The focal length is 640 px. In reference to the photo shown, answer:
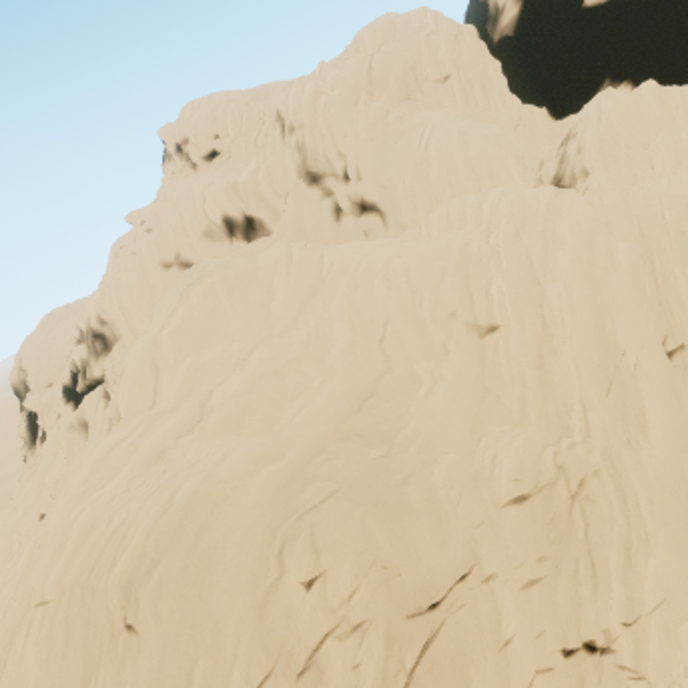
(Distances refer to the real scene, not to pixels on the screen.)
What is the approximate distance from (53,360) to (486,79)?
4944 cm

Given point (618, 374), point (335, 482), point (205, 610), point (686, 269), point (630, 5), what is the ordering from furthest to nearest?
point (630, 5) > point (686, 269) > point (618, 374) > point (335, 482) > point (205, 610)

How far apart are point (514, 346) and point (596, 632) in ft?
33.0

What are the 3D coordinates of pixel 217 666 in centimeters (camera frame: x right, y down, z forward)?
(-280, 719, 1565)

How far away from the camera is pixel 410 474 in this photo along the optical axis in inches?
822

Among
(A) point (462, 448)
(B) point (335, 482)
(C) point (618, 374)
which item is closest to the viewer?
(B) point (335, 482)

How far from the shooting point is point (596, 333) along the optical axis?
24.6 m

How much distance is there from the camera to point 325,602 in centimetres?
1721

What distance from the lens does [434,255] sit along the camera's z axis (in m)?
29.1

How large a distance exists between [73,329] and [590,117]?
54404mm

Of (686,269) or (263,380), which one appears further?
(686,269)

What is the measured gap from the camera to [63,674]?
56.1 ft

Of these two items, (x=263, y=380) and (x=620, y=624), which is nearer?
(x=620, y=624)

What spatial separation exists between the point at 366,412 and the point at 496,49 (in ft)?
132

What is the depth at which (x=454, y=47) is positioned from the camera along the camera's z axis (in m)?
49.3

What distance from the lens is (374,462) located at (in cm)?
2060

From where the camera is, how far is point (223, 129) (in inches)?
2042

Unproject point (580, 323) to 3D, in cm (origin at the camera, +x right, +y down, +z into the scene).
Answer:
(934, -87, 2471)

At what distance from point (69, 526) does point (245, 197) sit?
91.2ft

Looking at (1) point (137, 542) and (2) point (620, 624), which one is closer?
(1) point (137, 542)

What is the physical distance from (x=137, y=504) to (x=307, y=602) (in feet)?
18.0

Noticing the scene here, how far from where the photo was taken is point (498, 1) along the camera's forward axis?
48.4 metres

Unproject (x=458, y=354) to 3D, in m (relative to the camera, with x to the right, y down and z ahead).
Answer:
(4.79, 0.30, 26.62)
